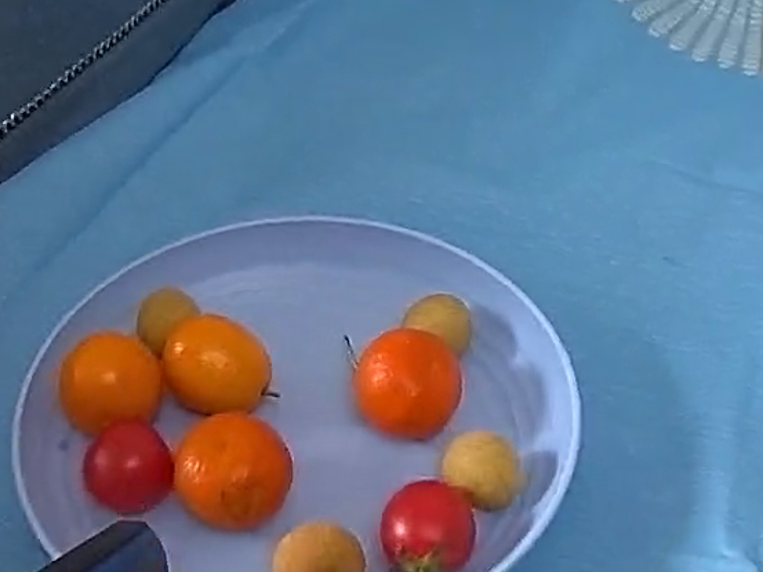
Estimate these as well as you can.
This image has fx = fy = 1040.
**Must the orange fruit at (235, 467) go left or right to be in the horizontal centre of the picture?
[1] left
[2] right**
2

**Is a gripper opening of 2 cm wide enough to fit around the orange fruit at (235, 467)?
[1] Yes
[2] No**
2

**To bring the plate at (311, 287) over to the orange fruit at (235, 467), does the robot need to move it down or up in the image?
[1] down
[2] up**
1

